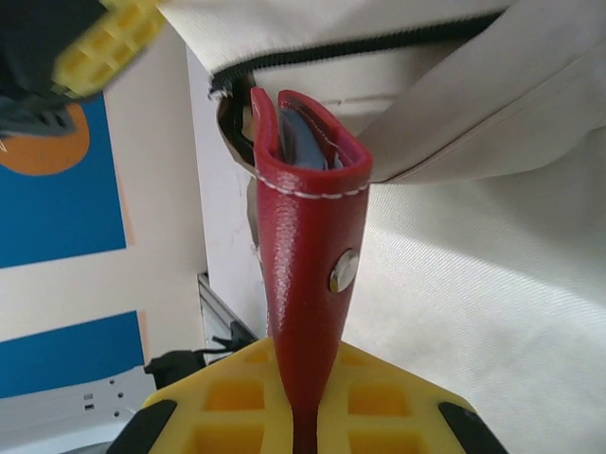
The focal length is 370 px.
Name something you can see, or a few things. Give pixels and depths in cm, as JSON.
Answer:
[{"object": "red case", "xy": [308, 246], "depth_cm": 5.4}, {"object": "metal snap stud", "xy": [343, 270], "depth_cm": 5.8}]

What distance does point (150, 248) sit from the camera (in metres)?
0.704

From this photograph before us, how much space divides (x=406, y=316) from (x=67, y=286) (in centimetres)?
64.3

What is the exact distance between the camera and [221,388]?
70 mm

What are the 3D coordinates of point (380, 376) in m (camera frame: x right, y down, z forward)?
(0.015, 0.029, 0.072)

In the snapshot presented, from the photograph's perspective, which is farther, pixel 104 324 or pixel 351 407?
pixel 104 324

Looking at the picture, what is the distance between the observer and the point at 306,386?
2.56 inches

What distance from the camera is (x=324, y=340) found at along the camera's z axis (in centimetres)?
6.2

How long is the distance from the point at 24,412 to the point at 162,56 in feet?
1.867

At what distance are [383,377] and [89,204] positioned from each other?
0.686 m

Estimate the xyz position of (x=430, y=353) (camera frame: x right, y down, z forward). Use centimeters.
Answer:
(6.5, 6.3, 18.6)

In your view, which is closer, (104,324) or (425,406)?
(425,406)

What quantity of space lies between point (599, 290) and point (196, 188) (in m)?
0.689

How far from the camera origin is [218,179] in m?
0.551

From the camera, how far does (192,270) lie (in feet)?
2.485

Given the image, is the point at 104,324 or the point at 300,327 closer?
the point at 300,327

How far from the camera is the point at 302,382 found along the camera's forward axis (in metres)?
0.065

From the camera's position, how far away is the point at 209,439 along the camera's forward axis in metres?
0.059
